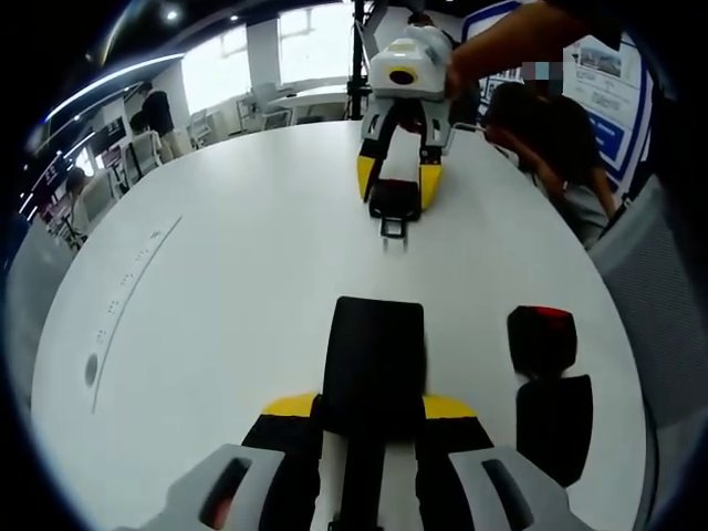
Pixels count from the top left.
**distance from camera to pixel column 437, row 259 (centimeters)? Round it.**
19 centimeters

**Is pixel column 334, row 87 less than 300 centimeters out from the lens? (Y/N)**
Y

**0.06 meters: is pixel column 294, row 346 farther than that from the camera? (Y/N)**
Y

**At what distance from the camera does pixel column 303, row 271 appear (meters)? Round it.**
0.18 meters

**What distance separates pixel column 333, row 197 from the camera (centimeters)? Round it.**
25 centimeters

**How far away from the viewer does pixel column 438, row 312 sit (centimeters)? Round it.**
16 centimeters

